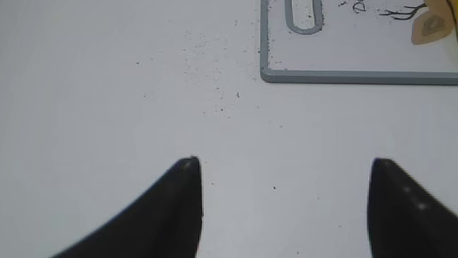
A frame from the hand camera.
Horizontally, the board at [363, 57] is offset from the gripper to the right.
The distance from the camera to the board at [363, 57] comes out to 42.9cm.
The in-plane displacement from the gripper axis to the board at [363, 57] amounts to 8.2cm right and 6.0cm down.
